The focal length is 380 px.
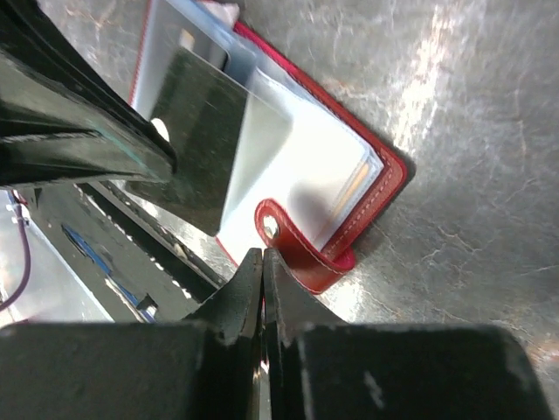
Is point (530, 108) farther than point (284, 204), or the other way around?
point (284, 204)

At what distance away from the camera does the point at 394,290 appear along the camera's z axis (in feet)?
0.474

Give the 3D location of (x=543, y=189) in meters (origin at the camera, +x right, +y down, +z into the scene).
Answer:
(0.072, -0.006, 0.104)

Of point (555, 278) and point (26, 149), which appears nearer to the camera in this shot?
point (555, 278)

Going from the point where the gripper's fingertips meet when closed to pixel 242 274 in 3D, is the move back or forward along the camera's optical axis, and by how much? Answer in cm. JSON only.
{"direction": "back", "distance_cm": 3.8}

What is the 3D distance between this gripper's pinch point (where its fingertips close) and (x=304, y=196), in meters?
0.028

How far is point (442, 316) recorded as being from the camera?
134mm

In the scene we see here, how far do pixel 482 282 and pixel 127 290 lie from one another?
285mm

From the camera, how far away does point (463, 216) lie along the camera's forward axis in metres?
0.120

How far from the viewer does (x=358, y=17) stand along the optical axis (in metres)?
0.125

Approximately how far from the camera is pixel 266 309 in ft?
0.285

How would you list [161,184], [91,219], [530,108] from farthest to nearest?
[91,219] > [161,184] > [530,108]

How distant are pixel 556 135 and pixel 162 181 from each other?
0.491ft

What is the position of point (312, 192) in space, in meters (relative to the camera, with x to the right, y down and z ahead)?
(0.013, -0.007, 0.149)

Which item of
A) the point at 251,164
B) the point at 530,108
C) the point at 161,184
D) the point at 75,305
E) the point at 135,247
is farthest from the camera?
the point at 75,305

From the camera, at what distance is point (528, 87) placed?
0.328 feet

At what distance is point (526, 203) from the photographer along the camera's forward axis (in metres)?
0.108

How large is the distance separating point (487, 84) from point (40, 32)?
0.156m

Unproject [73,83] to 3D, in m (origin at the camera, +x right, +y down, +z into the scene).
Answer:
(-0.080, -0.049, 0.144)

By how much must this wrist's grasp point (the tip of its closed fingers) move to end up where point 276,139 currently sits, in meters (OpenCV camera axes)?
(0.005, -0.046, 0.003)

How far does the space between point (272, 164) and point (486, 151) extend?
0.259 ft

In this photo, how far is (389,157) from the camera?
128 mm

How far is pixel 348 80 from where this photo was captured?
0.437ft

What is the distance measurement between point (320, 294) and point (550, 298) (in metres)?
0.086

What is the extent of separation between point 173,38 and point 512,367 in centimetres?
18.9

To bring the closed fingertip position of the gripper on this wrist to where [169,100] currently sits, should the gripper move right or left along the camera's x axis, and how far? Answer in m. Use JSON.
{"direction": "left", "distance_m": 0.045}

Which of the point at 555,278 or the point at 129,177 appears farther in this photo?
the point at 129,177
